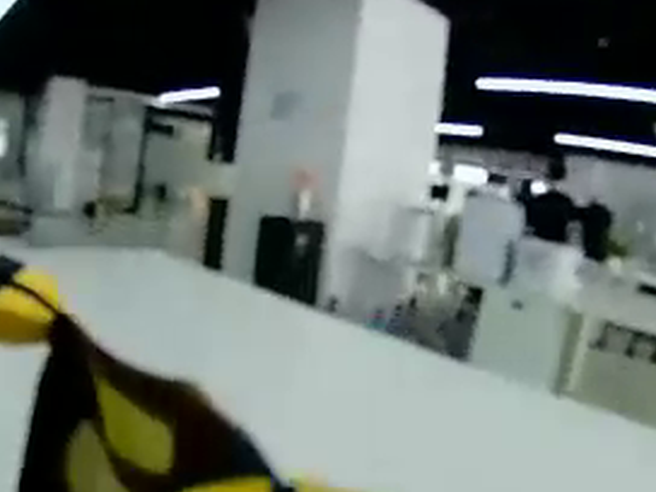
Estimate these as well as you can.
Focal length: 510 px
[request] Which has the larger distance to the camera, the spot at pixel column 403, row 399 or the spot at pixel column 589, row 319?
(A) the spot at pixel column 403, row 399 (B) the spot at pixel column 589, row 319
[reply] (B) the spot at pixel column 589, row 319
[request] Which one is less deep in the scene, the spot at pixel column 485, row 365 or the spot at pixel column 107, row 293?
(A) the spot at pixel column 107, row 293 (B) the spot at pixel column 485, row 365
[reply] (A) the spot at pixel column 107, row 293
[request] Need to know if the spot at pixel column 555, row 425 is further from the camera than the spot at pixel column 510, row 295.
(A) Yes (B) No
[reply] (B) No
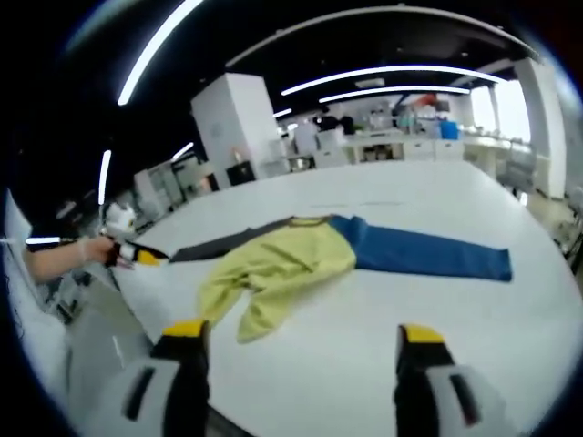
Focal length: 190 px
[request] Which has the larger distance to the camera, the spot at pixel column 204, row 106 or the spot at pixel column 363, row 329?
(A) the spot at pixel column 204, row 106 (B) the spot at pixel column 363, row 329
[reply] (A) the spot at pixel column 204, row 106
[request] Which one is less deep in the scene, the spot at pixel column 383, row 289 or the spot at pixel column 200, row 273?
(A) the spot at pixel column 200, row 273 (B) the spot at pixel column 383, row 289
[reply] (B) the spot at pixel column 383, row 289
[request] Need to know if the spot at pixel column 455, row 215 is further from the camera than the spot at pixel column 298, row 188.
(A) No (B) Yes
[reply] (A) No
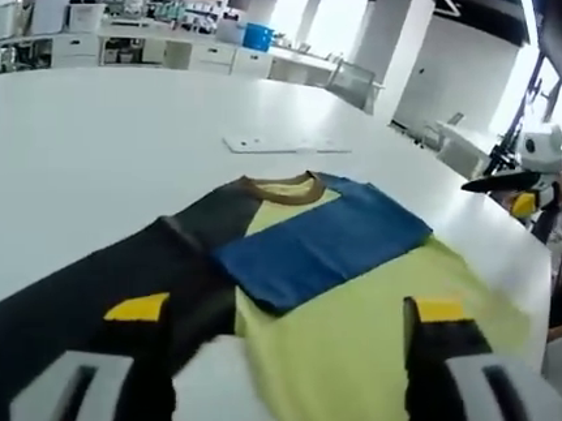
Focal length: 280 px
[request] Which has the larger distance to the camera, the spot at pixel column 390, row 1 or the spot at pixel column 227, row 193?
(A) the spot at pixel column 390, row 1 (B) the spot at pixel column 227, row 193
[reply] (A) the spot at pixel column 390, row 1
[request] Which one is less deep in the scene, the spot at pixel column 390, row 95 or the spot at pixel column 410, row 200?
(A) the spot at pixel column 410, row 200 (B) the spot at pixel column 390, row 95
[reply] (A) the spot at pixel column 410, row 200
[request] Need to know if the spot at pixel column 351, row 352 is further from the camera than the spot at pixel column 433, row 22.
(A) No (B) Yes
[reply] (A) No
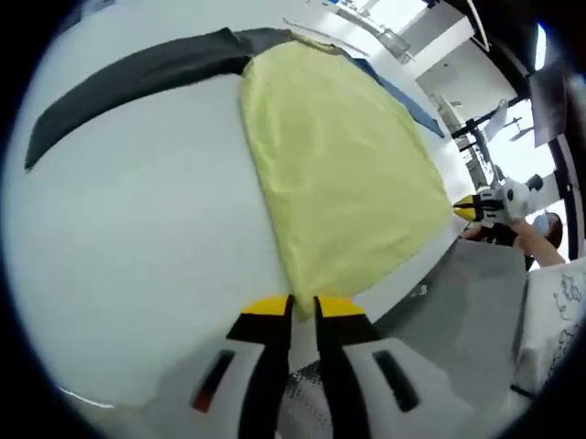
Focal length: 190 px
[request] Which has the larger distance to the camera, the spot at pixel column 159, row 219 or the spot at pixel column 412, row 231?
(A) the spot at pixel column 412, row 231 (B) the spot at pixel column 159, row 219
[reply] (A) the spot at pixel column 412, row 231
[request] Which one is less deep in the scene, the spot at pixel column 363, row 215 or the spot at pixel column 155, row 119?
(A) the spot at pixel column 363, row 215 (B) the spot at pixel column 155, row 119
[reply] (B) the spot at pixel column 155, row 119
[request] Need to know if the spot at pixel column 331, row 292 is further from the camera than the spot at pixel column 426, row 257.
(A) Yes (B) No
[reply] (B) No
